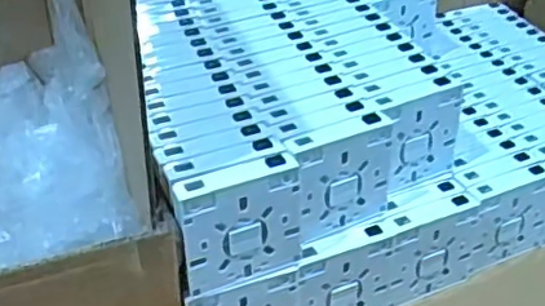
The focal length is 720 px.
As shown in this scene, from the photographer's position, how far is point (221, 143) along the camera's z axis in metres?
0.51

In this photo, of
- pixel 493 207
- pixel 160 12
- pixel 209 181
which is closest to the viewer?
pixel 209 181

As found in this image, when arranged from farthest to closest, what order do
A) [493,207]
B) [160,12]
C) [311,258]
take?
[160,12], [493,207], [311,258]

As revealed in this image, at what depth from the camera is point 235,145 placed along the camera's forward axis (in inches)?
19.93

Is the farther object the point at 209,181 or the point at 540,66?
the point at 540,66

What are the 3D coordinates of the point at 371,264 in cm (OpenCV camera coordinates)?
(7.8, 8.8, 56.8)

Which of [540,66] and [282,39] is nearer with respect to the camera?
[282,39]

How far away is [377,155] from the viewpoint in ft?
1.78

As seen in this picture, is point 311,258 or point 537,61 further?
point 537,61

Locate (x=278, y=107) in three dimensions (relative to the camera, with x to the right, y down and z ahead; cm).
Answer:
(0.5, -3.5, 55.1)

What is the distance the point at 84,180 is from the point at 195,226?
0.465 ft

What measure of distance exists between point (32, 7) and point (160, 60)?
0.444 feet

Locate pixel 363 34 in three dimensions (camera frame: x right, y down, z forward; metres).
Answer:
(0.084, -0.109, 0.658)

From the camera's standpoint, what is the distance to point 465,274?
645mm

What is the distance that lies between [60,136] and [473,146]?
368 mm

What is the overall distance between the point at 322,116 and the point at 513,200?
0.672 ft

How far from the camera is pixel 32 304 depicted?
1.502 ft

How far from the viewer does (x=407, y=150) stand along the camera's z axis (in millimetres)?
590

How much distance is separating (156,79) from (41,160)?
11.8 cm

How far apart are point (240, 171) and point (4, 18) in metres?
0.30

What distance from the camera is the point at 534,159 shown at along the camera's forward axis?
0.64m

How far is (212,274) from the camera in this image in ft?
1.64

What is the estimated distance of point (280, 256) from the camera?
0.52 meters
